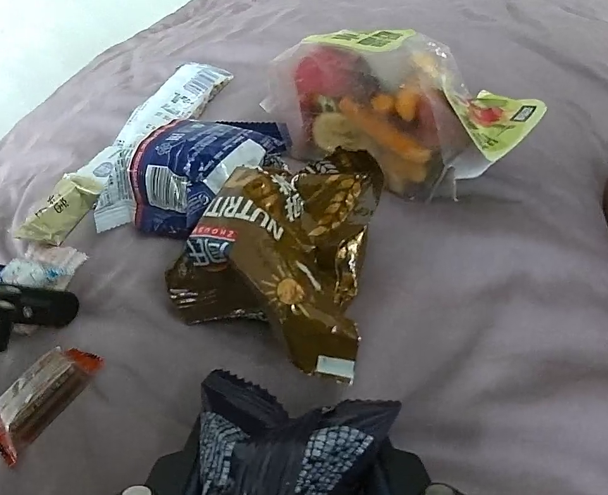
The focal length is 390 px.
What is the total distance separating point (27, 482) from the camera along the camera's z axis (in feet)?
0.320

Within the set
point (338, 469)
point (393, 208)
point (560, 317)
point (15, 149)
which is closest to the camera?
point (338, 469)

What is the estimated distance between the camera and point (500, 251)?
13.6cm

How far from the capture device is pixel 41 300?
0.440 ft

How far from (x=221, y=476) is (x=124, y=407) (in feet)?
0.223

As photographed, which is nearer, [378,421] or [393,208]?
[378,421]

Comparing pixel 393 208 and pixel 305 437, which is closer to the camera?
pixel 305 437

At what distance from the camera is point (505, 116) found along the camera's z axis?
147mm

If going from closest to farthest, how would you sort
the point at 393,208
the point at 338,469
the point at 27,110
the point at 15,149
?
the point at 338,469 < the point at 393,208 < the point at 15,149 < the point at 27,110

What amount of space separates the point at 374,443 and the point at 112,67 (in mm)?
532

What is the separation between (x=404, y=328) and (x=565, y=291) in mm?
66

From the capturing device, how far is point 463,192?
0.524ft

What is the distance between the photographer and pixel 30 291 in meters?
0.131

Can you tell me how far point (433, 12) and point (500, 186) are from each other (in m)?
0.290

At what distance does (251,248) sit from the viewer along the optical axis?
0.110m

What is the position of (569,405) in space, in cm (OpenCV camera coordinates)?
(8.2, 4.3, 9.2)

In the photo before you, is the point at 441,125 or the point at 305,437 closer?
the point at 305,437

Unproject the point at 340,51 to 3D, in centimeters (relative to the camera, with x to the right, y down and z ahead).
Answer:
(1.5, -8.1, 14.5)

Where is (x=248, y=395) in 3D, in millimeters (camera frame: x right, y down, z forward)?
(-14, 36, 90)

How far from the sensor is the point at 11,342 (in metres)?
0.148

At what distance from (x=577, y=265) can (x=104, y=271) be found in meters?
0.204

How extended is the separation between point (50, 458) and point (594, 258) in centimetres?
22.7

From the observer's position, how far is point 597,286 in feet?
0.394
